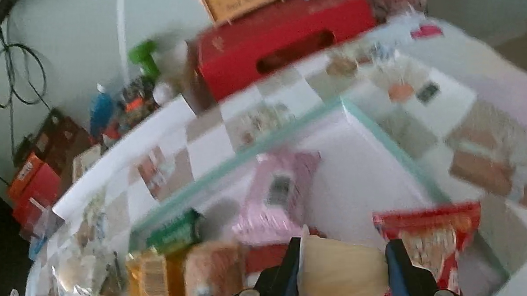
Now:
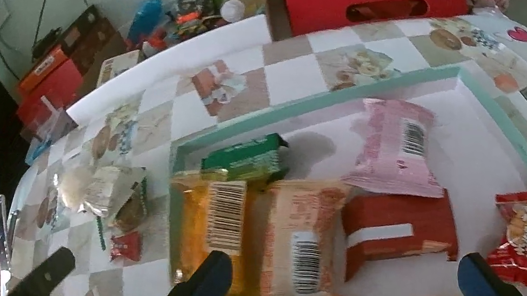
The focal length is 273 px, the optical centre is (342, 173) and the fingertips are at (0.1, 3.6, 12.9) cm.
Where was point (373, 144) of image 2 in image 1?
[246, 204]
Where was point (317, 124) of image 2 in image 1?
[229, 188]
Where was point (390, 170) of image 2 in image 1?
[260, 224]
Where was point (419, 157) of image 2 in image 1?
[280, 206]
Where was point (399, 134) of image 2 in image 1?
[264, 190]
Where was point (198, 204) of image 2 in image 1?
[136, 278]
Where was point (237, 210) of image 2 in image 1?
[162, 278]
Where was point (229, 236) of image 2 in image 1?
out of view
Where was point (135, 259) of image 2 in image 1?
out of view
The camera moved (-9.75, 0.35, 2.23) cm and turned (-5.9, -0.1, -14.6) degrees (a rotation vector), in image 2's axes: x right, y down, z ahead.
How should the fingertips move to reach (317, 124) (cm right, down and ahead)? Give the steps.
Match in image 1: (229, 188)
Lens distortion: too large to triangulate
Depth by eye ≈ 25.0 cm
Right of the camera = (x - centre x) × depth / focal length = (317 - 342) × 25.0 / 273 = -2.3 cm
Down from the camera = (y - centre y) × depth / focal length = (124 - 173) × 25.0 / 273 = -4.5 cm
Offset = (right, down, depth) - fingertips = (-2.3, -4.5, 25.0) - (0.1, 3.6, 12.9) = (-2.4, -8.1, 12.1) cm
If I closed now, would that point be between the fingertips? no
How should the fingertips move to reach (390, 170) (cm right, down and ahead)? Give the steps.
Match in image 1: (260, 224)
Lens distortion: small
Without the rotation = (260, 224) rotated by (5.9, 0.1, 14.6) degrees = (255, 174)
Shift in x = 255 - 390 = -135 px
Pixels from centre = 255 - 342 = -87 px
Depth = (focal length × move right - pixels from centre × move ahead) / shift = (273 × (-9.75) - (-87) × 2.23) / (-135) = (-2661.75 - (-194.01)) / (-135) = -2467.74 / (-135) = 18.3 cm
Right of the camera = (x - centre x) × depth / focal length = (390 - 342) × 18.3 / 273 = 3.2 cm
Down from the camera = (y - centre y) × depth / focal length = (170 - 173) × 18.3 / 273 = -0.2 cm
Offset = (right, down, depth) - fingertips = (3.2, -0.2, 18.3) - (0.1, 3.6, 12.9) = (3.1, -3.8, 5.4) cm
If I closed now, would that point be between the fingertips? no
